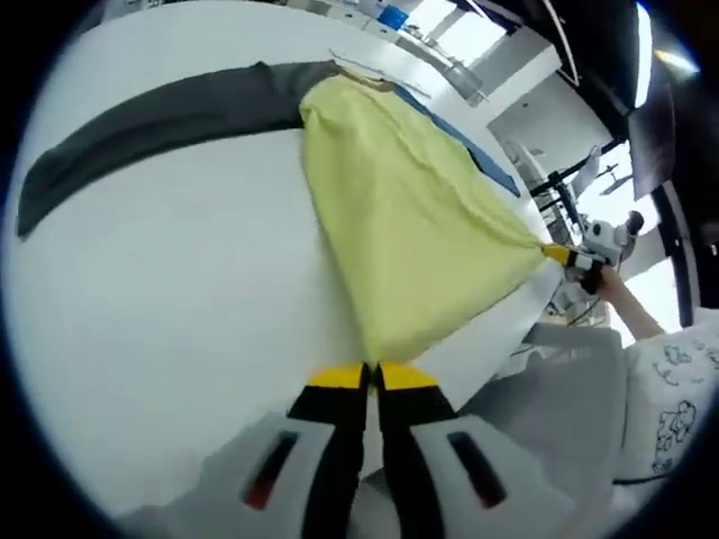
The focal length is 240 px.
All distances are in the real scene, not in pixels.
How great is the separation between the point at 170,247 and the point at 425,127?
0.365 metres

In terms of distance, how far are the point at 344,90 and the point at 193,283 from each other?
10.87 inches

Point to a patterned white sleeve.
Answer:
[674, 382]

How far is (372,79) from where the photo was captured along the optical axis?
0.331m

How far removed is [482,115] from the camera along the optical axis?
11.555 ft

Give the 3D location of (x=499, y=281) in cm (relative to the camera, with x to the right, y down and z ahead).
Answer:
(15.1, 2.2, 24.4)

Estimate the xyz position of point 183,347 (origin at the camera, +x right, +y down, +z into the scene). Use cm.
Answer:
(-9.5, 4.4, 8.7)

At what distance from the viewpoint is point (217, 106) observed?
146mm

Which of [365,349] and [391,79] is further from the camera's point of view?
[391,79]

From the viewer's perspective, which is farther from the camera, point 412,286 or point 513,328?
point 513,328

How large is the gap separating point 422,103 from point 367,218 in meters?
0.424

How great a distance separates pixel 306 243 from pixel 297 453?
0.126 meters

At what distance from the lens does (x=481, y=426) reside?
5.6 cm

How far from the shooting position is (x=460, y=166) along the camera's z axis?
32.6 centimetres

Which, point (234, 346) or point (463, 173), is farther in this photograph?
point (463, 173)

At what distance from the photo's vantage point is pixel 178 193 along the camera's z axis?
0.111 metres

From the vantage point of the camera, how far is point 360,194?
166mm

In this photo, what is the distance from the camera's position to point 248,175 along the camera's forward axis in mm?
145
